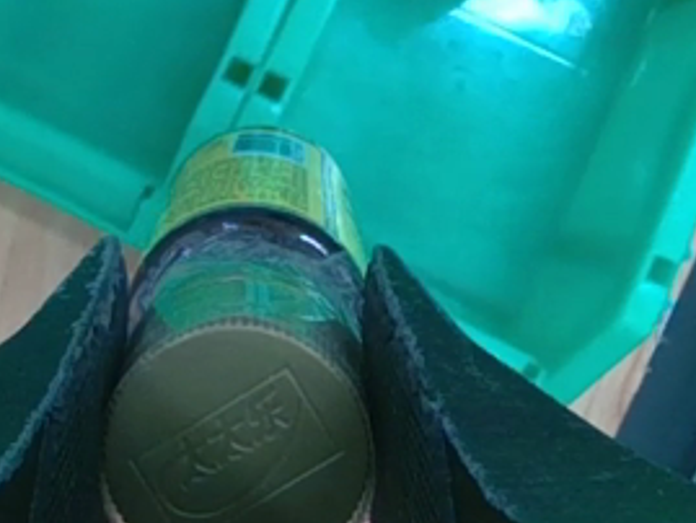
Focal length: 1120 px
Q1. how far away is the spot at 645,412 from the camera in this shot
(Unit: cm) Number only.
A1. 39.2

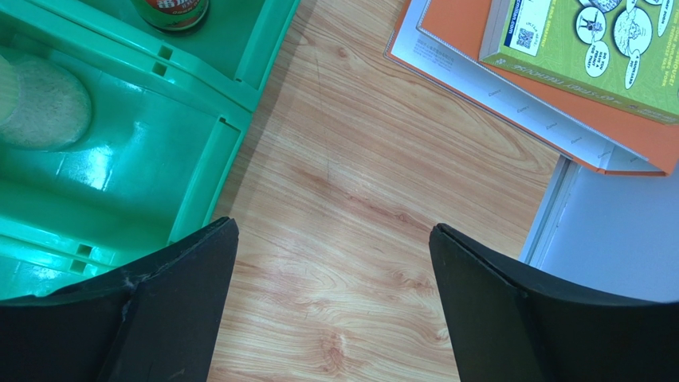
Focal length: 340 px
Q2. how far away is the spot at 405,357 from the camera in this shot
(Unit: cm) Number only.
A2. 34.2

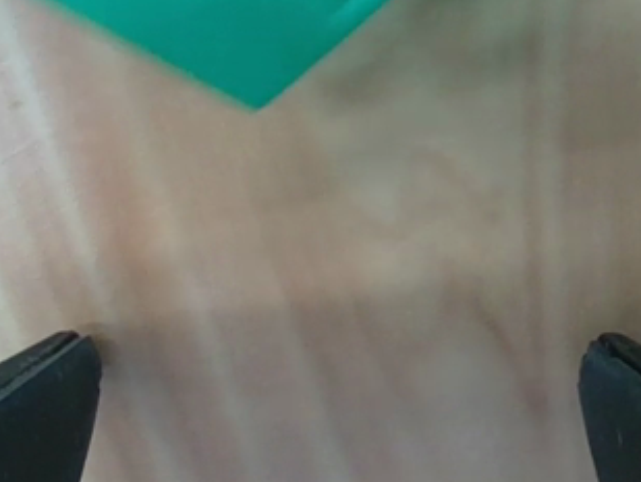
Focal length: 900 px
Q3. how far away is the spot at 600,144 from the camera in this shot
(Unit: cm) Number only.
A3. 13.8

